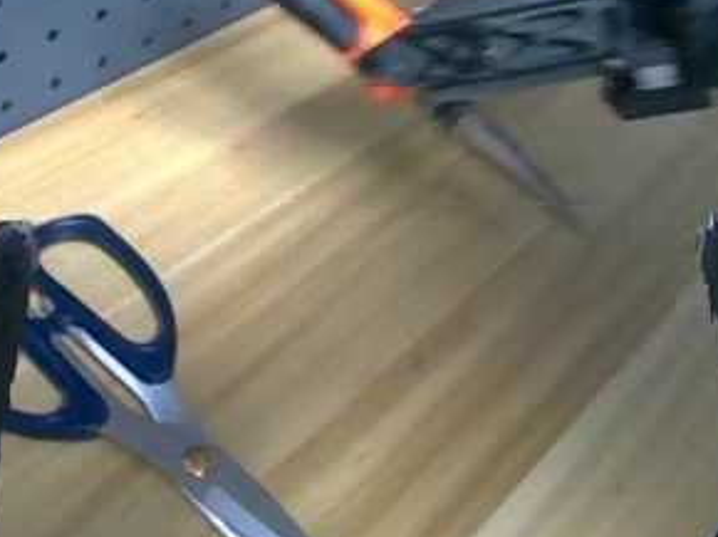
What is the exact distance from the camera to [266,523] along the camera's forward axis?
11.84 inches

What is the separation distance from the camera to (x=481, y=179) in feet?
1.373

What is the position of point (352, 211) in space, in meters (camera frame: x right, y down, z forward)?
(-0.003, -0.023, 0.394)

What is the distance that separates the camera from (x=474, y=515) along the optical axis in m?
0.319

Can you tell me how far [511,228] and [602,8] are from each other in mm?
139

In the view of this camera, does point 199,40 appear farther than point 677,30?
Yes

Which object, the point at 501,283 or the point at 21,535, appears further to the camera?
the point at 501,283

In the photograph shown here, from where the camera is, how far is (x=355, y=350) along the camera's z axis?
35.0cm

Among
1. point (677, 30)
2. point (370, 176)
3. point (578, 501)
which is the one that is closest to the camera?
point (677, 30)

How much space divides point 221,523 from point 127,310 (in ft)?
0.284

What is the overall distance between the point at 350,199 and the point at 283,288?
0.055 m

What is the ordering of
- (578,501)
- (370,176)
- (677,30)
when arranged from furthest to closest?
(370,176), (578,501), (677,30)

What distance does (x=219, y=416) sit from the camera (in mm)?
323

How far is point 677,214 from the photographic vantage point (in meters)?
0.427

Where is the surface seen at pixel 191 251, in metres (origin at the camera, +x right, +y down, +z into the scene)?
(-0.063, -0.006, 0.365)

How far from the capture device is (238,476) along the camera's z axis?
30.8cm

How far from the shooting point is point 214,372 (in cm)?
33.3

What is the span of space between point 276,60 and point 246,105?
0.033m

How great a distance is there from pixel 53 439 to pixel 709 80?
0.742ft

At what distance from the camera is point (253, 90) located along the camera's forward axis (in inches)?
16.78

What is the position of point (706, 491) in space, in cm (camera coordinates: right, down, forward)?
(11.6, 7.4, 34.4)

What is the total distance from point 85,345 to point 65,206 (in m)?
0.065

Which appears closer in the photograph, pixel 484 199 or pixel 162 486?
pixel 162 486
